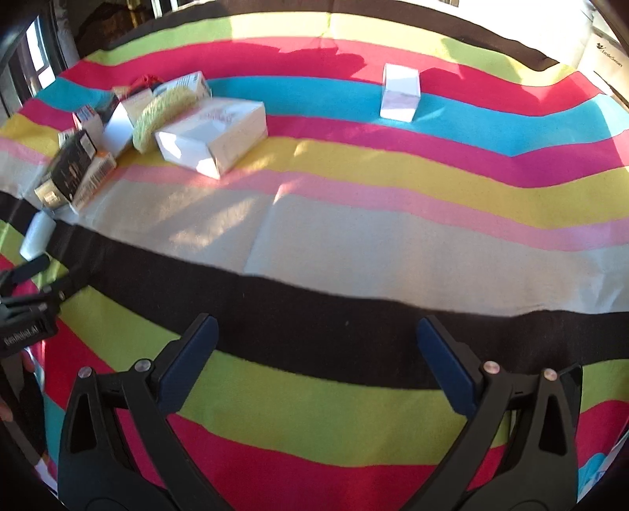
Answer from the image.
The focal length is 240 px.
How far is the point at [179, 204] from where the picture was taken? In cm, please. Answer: about 15.2 cm
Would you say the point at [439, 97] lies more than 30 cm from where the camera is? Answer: no
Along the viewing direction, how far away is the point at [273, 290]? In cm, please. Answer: about 11.9 cm
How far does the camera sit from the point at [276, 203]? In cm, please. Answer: about 14.8 cm
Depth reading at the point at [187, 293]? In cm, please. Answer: about 11.8 cm
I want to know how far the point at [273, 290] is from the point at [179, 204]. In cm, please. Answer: about 9.8 cm
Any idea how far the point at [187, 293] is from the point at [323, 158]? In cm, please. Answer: about 12.9 cm
